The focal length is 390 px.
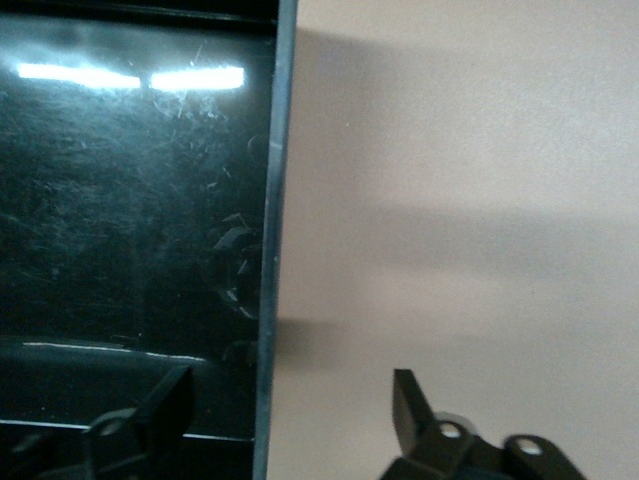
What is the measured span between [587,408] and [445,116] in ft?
0.61

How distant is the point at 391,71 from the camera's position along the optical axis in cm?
18.2

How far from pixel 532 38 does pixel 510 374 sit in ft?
0.57

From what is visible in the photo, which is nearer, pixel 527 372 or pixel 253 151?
pixel 253 151

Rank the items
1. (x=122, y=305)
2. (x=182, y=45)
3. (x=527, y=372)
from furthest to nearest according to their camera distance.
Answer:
(x=527, y=372) → (x=122, y=305) → (x=182, y=45)

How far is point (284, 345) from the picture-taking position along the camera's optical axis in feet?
0.70

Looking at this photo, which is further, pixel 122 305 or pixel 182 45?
pixel 122 305

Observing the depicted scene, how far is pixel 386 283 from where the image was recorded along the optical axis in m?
0.20

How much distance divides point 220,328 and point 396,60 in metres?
0.16

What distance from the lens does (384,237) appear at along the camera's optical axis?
0.655ft

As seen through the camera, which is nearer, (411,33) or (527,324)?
(411,33)

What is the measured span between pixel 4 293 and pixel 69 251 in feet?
0.14

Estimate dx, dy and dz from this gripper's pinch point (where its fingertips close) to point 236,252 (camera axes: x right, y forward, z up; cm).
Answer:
(-3.2, 2.8, 5.4)

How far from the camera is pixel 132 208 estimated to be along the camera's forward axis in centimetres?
18.6

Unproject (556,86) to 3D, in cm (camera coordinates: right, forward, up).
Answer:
(11.2, 18.4, 7.4)

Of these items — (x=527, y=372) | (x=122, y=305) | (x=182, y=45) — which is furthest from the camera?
(x=527, y=372)

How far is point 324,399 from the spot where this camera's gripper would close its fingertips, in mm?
66

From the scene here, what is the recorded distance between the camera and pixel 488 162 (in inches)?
7.53

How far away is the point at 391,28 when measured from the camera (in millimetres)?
178

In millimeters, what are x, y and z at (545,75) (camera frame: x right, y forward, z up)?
(107, 182, 79)

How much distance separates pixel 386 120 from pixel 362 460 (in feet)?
0.64

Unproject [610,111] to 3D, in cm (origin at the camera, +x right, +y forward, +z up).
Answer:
(14.0, 18.6, 6.3)

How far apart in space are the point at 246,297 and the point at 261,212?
0.144 ft

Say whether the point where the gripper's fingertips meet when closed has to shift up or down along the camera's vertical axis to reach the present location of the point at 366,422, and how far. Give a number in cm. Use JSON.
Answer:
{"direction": "down", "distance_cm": 4.6}

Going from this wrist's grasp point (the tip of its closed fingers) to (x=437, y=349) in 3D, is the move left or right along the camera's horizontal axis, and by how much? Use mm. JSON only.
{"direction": "right", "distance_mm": 75}

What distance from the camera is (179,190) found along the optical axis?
184mm

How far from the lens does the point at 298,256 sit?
7.94 inches
